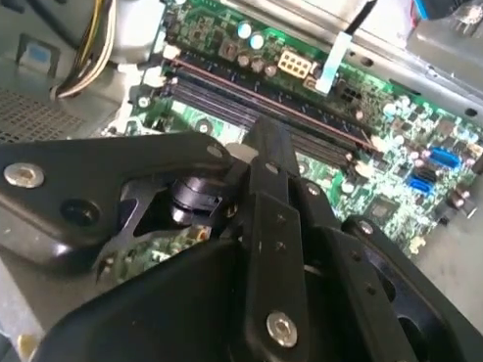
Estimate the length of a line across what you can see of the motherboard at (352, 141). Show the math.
Actual span ≈ 22.9 cm
Edge pixels: (162, 60), (469, 192)
Span in the image = √((469 − 162)² + (192 − 60)²) = 334 px
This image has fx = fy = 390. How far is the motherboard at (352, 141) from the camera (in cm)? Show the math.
Depth = focal length × actual span / span in the image = 390 × 22.9 / 334 = 26.7 cm
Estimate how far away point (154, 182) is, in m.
0.093
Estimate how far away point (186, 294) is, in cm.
7.0
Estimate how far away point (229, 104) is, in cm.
25.3
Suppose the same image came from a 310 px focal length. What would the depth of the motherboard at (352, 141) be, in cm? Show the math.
Depth = focal length × actual span / span in the image = 310 × 22.9 / 334 = 21.3 cm
